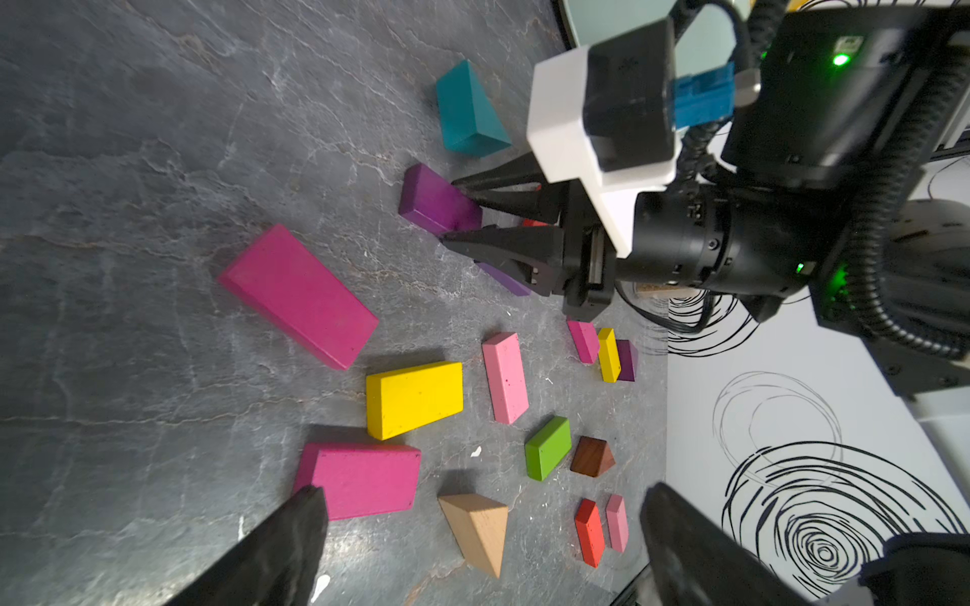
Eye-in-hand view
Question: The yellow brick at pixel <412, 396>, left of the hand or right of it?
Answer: left

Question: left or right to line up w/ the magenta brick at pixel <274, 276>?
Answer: left

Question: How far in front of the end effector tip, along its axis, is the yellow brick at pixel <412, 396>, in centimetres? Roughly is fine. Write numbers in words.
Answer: eight centimetres

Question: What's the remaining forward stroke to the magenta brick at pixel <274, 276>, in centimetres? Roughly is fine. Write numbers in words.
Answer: six centimetres

